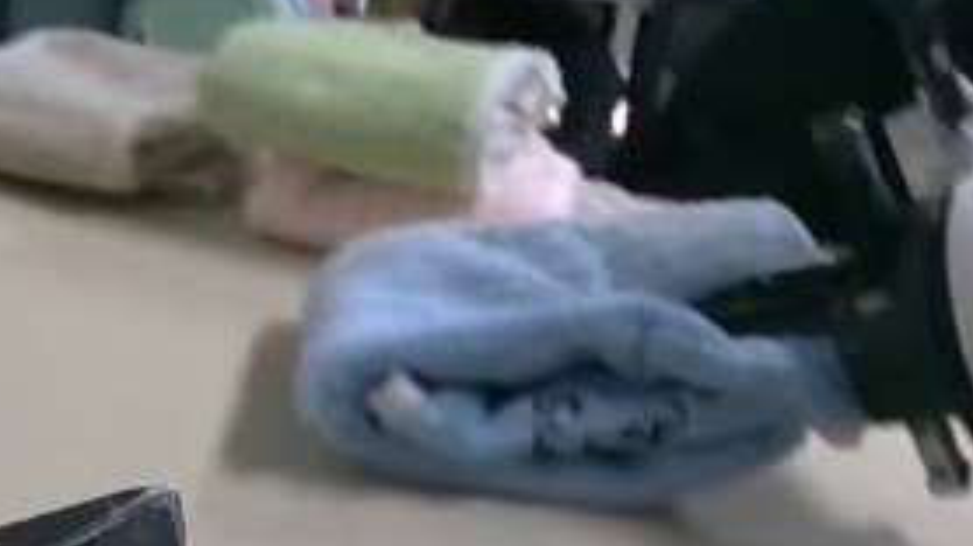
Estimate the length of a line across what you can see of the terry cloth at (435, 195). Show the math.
Physical span ≈ 14.8 cm
Edge pixels: (246, 205), (578, 188)
Apparent span = √((578 − 246)² + (205 − 188)²) = 332 px
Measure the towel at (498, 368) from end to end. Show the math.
Physical span ≈ 15.0 cm
Edge pixels: (297, 384), (828, 344)
Apparent span = √((828 − 297)² + (384 − 344)²) = 533 px
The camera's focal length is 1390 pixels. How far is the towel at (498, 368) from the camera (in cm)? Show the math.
Depth = focal length × physical span / apparent span = 1390 × 15.0 / 533 = 39.1 cm
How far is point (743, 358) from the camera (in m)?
0.385
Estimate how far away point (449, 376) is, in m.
0.383
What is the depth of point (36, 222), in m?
0.531
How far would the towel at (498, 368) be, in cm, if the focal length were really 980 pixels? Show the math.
Depth = focal length × physical span / apparent span = 980 × 15.0 / 533 = 27.6 cm
